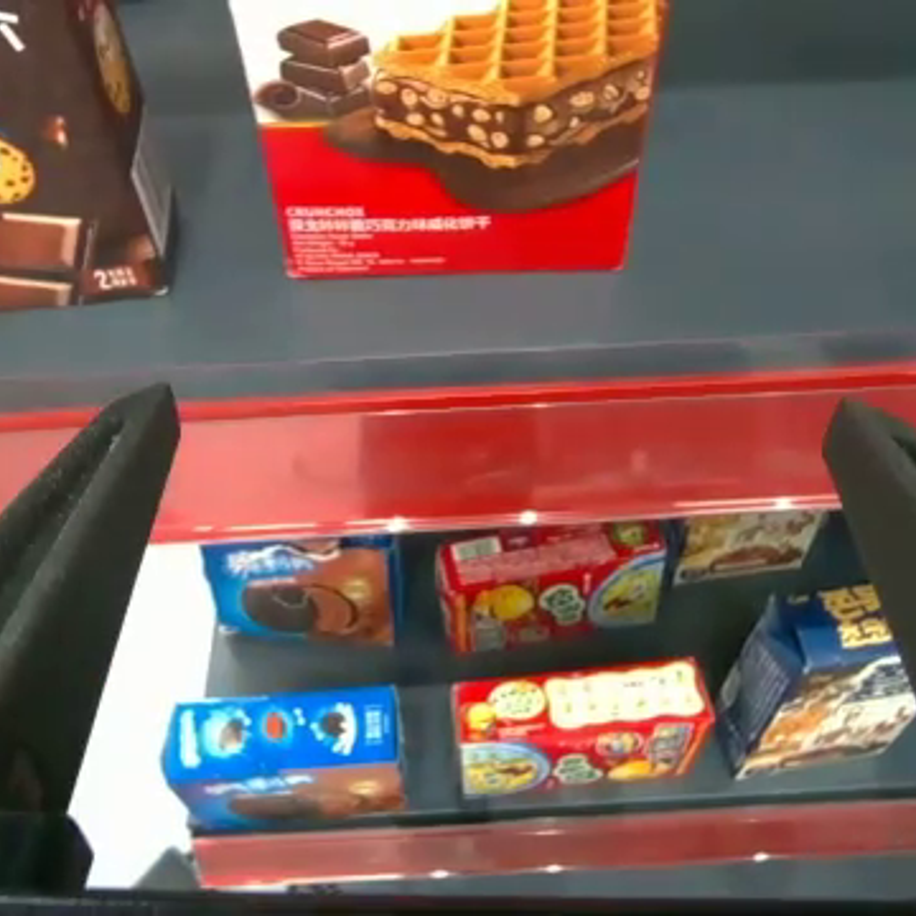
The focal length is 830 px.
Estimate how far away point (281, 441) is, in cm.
20.2
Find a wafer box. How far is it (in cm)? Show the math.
Position in the image: (454, 110)
Edges: (263, 138), (642, 138)
Span in pixels = 642 - 263 = 379 px
Physical span ≈ 8.7 cm
Depth = focal length × physical span / span in pixels = 830 × 8.7 / 379 = 19.1 cm
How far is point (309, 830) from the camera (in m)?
0.481
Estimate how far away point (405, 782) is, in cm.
48.3
